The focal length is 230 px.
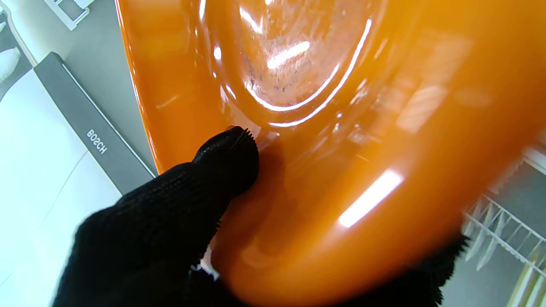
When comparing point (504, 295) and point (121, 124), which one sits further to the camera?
point (121, 124)

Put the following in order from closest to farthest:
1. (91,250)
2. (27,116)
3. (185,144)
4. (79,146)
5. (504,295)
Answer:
(91,250) → (185,144) → (504,295) → (79,146) → (27,116)

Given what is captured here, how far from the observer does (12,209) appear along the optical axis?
1.283ft

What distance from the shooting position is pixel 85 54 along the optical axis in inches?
16.44

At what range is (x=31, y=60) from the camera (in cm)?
43.5

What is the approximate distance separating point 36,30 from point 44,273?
47.3 cm

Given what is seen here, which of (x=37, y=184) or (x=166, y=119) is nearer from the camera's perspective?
(x=166, y=119)

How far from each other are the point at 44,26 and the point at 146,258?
26.26 inches

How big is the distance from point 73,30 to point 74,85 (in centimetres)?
14.0

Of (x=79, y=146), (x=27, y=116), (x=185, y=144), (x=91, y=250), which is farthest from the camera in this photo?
(x=27, y=116)

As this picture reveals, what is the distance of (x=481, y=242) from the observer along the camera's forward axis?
0.769ft

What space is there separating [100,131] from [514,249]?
541mm

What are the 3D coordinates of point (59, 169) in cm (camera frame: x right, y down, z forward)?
(-32.5, 1.0, 36.2)

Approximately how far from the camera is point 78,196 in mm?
342

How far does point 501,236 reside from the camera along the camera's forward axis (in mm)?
232

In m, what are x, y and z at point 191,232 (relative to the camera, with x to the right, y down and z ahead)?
(-0.020, 0.018, 0.062)

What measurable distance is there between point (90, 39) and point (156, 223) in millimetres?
536

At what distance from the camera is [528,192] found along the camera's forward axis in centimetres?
23.5

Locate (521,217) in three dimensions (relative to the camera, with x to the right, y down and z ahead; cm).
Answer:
(25.9, 5.5, 23.1)

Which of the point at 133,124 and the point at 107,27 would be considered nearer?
the point at 133,124

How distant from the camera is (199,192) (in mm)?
69

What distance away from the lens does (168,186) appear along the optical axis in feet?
0.217

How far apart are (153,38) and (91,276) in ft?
0.419
